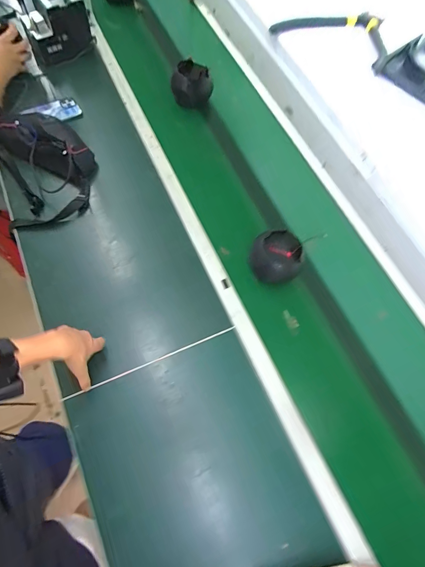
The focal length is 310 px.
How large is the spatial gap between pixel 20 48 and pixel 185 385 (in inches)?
42.62

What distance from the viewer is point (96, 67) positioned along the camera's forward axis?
1.05m

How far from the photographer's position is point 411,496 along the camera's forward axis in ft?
2.12

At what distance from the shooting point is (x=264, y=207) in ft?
5.34

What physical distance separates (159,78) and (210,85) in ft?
1.60

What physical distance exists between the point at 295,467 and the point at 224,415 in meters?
0.16

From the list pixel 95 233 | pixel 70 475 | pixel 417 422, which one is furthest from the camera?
pixel 70 475

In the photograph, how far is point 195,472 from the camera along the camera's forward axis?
591 millimetres

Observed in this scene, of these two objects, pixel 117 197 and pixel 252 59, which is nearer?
pixel 252 59

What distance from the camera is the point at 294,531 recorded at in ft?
1.84

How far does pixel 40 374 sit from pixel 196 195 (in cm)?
115.1

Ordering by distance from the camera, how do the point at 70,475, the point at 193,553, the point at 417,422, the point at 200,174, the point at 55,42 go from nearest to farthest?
the point at 193,553, the point at 417,422, the point at 55,42, the point at 70,475, the point at 200,174

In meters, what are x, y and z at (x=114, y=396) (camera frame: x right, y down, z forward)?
(-0.203, 0.233, 0.637)

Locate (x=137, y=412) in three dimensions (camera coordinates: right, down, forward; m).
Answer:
(-0.154, 0.266, 0.633)

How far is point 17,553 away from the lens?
343 mm

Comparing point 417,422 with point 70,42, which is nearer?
point 417,422

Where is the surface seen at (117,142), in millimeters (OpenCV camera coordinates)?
(-280, -413, 933)

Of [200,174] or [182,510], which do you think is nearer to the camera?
[182,510]

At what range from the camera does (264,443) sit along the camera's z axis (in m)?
0.61

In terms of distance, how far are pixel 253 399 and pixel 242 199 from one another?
4.155ft

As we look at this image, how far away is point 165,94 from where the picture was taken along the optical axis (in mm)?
1373

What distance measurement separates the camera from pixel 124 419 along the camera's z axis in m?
0.62

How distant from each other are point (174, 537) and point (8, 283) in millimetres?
1382
